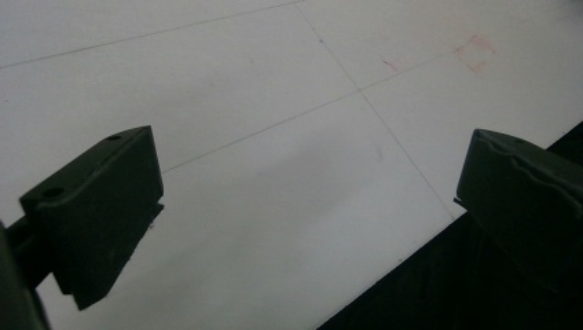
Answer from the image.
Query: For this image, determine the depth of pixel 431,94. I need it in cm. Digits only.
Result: 23.2
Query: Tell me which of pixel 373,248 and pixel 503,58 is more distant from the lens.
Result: pixel 503,58
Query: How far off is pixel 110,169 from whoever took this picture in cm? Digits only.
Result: 6.3
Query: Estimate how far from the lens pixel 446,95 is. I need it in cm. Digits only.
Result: 23.6
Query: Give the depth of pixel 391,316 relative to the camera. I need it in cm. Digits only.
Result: 15.7
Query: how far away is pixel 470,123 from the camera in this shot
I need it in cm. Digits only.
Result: 23.1
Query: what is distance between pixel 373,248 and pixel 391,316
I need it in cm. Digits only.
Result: 3.6
